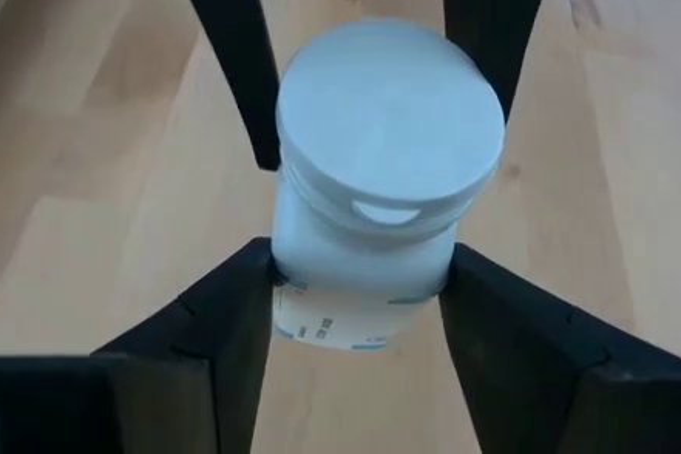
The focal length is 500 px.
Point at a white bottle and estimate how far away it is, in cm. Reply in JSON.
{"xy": [389, 105], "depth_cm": 8.4}
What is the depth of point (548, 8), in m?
0.332
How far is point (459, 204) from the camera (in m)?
0.080
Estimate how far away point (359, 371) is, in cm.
20.6
